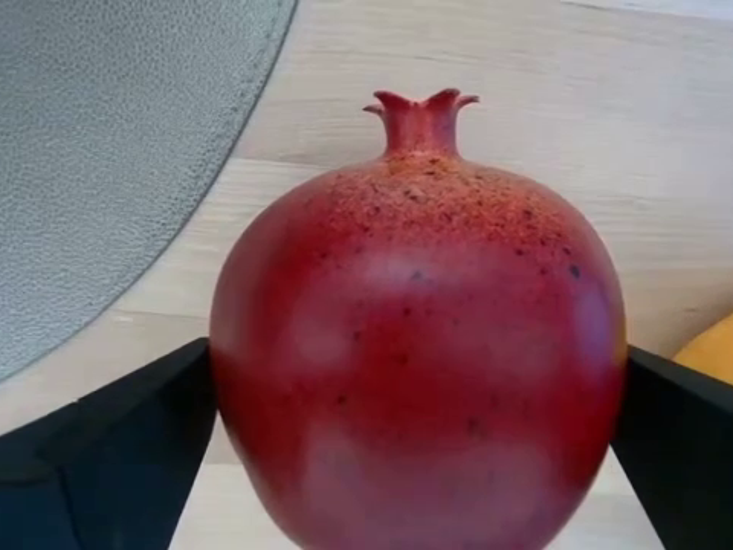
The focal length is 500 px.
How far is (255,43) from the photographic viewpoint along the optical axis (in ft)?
0.427

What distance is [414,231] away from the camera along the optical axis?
68 millimetres

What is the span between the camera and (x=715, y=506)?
2.85 inches

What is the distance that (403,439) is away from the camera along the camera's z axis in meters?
0.067

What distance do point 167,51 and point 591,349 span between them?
126mm

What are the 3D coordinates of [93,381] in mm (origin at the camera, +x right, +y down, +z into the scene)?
(-85, 33, 152)

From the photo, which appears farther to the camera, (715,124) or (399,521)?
(715,124)

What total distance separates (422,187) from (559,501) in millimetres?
52

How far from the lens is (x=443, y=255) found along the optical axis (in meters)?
0.067

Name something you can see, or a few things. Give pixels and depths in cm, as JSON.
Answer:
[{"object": "red pomegranate", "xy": [420, 330], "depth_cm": 6.6}, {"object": "round grey mat", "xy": [29, 168], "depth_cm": 13.7}]

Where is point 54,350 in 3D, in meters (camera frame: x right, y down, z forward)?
(-0.096, 0.023, 0.150)

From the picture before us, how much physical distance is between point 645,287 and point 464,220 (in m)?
0.104

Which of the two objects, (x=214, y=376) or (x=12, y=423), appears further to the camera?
(x=12, y=423)

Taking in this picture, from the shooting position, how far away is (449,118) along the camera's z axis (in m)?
0.084

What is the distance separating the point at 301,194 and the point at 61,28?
0.334 ft

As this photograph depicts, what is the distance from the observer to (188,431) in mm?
88

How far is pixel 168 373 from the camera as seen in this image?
0.275 ft
